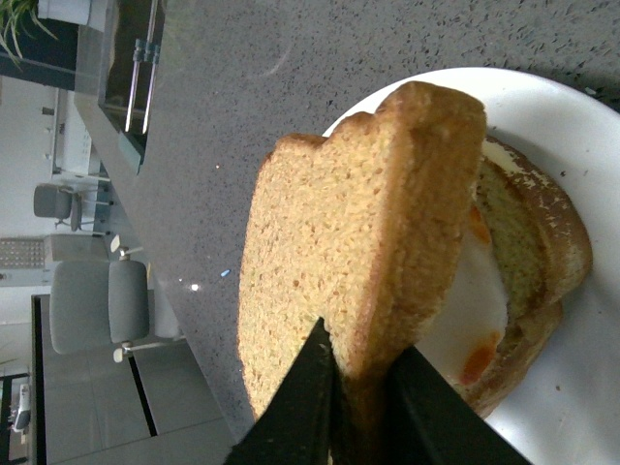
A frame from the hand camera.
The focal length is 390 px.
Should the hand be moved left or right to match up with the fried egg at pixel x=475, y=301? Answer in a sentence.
With the gripper as reference, the fried egg at pixel x=475, y=301 sits to the right.
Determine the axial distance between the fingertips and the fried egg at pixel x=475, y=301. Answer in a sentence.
The axial distance from the jaws to the fried egg at pixel x=475, y=301 is 16 millimetres.
